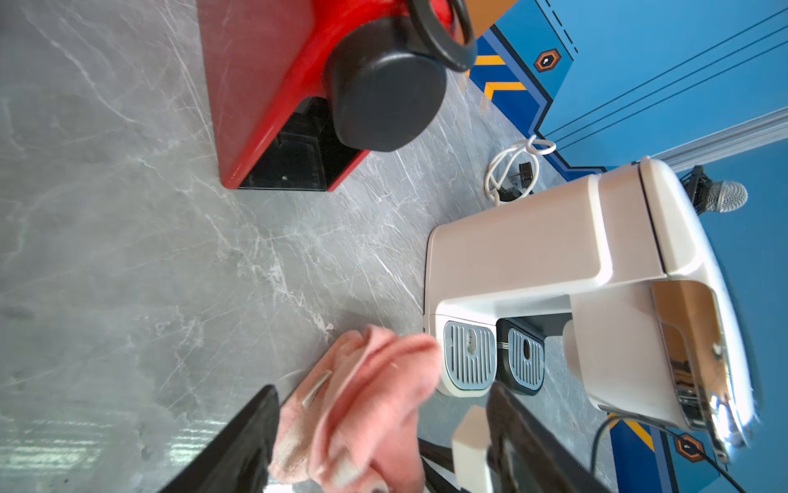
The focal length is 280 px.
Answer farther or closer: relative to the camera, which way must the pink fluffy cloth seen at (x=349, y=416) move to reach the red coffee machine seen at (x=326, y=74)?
Closer
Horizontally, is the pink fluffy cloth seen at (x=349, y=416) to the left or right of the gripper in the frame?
Left
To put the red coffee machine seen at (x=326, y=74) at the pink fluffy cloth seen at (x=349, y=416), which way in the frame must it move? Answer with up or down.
Down
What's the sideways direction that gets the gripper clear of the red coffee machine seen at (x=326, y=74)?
Right
